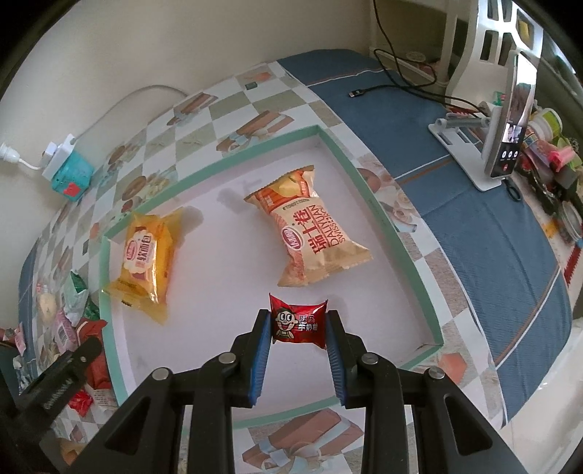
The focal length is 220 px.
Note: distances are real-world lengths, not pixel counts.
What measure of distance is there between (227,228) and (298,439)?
0.203m

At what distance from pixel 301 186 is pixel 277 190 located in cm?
2.0

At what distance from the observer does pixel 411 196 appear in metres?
0.196

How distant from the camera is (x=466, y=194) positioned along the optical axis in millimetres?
189

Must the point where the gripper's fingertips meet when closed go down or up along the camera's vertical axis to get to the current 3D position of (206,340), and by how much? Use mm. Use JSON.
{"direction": "down", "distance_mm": 37}

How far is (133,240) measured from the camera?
16.8 cm

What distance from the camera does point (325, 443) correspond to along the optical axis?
134 mm

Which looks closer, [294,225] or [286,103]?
[294,225]

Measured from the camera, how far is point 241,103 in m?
0.289

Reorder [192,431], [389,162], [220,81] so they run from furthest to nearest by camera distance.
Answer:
[220,81]
[389,162]
[192,431]

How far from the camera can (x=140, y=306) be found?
0.171m

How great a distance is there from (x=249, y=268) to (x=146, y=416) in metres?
0.153

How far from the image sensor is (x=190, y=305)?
0.190 meters

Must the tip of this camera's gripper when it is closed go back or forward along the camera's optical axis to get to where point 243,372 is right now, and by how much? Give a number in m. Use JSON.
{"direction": "back", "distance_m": 0.058}

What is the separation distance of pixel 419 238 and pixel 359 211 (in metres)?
0.061

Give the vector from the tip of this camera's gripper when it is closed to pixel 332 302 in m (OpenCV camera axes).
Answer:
(0.028, -0.001, 0.044)

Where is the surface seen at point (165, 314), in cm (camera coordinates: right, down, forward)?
(-12.1, 5.4, 18.0)

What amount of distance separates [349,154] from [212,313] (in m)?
0.213

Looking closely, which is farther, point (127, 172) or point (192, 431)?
point (127, 172)

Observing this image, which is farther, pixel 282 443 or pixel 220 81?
pixel 220 81

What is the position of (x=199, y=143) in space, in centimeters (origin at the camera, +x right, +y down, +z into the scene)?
(-13.7, -16.2, 26.8)

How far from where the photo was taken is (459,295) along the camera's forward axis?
0.159 m

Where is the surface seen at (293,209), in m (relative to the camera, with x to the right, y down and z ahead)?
(-0.001, -0.034, 0.158)

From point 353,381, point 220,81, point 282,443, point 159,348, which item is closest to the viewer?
point 353,381

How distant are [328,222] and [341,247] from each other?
0.064ft

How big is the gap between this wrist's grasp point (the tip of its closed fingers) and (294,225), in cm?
6.3

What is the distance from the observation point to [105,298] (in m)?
0.186
